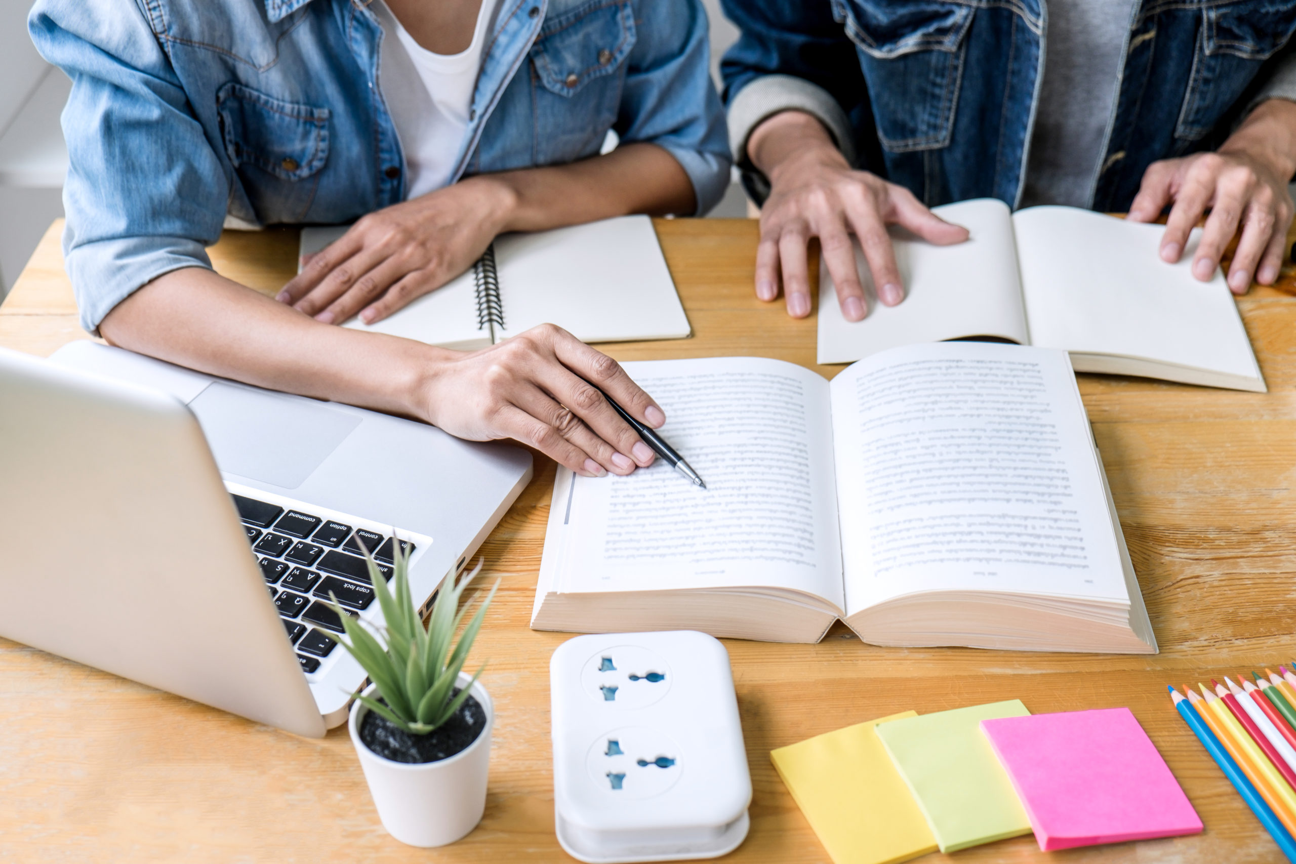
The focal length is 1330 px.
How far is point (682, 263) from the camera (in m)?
0.997
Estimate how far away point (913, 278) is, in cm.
94.1
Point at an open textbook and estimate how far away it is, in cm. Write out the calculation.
Location: (858, 508)
Edges: (552, 518), (1107, 503)
Span in pixels = √((1107 - 552)² + (518 - 503)²) = 555 px
True span ≈ 29.6 cm
Depth = focal length × true span / span in pixels = 1330 × 29.6 / 555 = 70.9 cm
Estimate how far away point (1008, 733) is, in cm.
62.6
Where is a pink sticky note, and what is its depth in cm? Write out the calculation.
Location: (1090, 779)
Edges: (981, 730), (1199, 823)
Span in pixels = √((1199 - 981)² + (823 - 730)²) = 237 px
True span ≈ 10.9 cm
Depth = focal length × true span / span in pixels = 1330 × 10.9 / 237 = 61.2 cm
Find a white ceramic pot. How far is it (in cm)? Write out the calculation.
Location: (428, 784)
Edges: (375, 803), (489, 760)
Span in pixels = √((489 - 375)² + (803 - 760)²) = 122 px
True span ≈ 5.2 cm
Depth = focal length × true span / span in pixels = 1330 × 5.2 / 122 = 56.7 cm
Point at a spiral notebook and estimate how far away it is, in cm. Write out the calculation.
Location: (546, 286)
Edges: (301, 251), (674, 283)
Span in pixels = √((674 - 301)² + (283 - 251)²) = 374 px
True span ≈ 26.6 cm
Depth = focal length × true span / span in pixels = 1330 × 26.6 / 374 = 94.6 cm
